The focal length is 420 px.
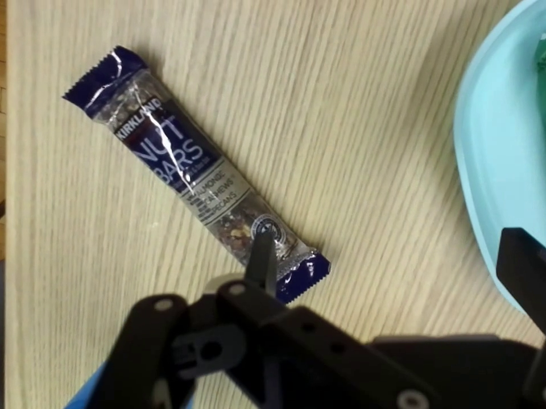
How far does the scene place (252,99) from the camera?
0.231 meters

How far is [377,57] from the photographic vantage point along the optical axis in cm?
21.4

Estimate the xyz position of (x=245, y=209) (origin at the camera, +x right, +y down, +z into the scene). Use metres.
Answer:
(-0.014, 0.003, 0.228)

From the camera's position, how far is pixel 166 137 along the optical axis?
218 millimetres

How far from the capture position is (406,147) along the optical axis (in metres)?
0.227

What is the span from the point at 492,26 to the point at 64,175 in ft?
0.831

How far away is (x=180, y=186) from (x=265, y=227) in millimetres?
50

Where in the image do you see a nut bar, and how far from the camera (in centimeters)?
(197, 176), 22.2 centimeters

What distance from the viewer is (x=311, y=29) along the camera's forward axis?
21.5cm

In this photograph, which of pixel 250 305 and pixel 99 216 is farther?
pixel 99 216

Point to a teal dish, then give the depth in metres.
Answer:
[510,171], 0.222 metres

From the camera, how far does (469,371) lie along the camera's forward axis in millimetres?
85

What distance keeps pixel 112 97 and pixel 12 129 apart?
0.276 feet

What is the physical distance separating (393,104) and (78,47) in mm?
173

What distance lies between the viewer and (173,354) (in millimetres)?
99

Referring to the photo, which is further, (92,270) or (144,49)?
(92,270)

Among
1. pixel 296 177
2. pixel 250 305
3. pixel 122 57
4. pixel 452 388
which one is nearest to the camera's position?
pixel 452 388

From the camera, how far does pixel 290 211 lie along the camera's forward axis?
24.9 centimetres

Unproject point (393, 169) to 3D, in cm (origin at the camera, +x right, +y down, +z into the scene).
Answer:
(6.9, -2.0, 23.2)
